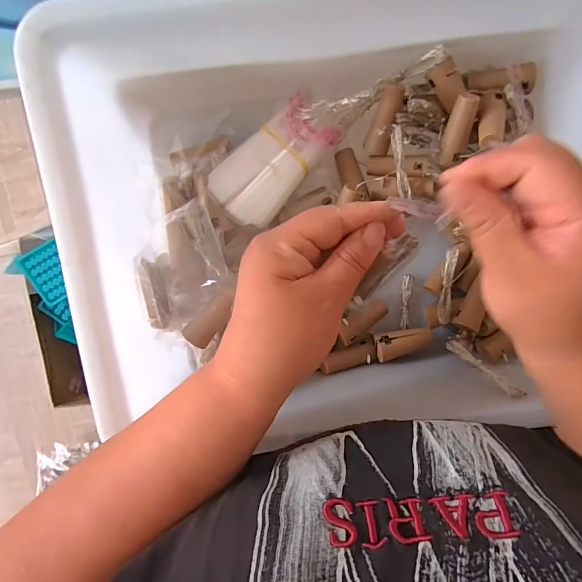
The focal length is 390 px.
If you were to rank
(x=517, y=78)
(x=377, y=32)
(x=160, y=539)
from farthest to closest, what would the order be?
(x=377, y=32) > (x=517, y=78) > (x=160, y=539)

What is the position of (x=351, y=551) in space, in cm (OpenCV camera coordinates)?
(2.6, 11.2, 16.0)

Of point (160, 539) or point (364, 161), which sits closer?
point (160, 539)

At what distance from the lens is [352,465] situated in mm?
200

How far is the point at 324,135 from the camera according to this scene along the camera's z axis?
31.3 centimetres

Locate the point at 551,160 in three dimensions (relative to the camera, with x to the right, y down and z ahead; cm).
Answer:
(11.3, -5.6, 16.4)

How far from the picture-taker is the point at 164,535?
0.633 ft

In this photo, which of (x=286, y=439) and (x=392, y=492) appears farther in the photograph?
(x=286, y=439)

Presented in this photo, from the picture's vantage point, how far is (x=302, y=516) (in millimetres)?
173

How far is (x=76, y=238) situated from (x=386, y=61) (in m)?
0.293

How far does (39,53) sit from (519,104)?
1.062 ft

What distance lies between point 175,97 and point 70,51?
0.105 meters

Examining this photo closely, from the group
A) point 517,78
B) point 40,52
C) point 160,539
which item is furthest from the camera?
point 517,78

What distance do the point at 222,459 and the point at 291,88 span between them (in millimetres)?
325

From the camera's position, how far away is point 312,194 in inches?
13.18

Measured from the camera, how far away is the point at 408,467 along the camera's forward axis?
0.642 feet

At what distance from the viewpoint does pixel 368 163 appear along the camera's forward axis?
328 mm

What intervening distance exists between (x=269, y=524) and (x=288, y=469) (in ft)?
0.109

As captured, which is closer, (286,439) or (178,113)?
(286,439)

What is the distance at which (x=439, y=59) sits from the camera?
11.40 inches

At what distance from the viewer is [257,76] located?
0.363 metres

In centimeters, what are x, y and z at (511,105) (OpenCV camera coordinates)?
(16.8, -14.0, 29.2)

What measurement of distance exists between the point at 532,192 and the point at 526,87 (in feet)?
0.597
